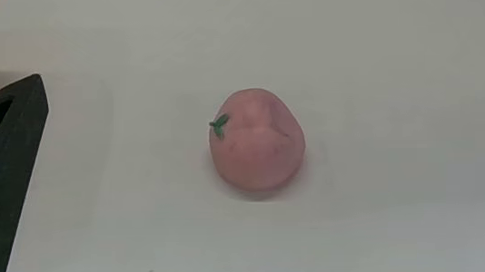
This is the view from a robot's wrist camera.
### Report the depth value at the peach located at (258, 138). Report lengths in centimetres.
Around 44.1 centimetres

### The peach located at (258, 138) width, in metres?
Around 0.074 metres

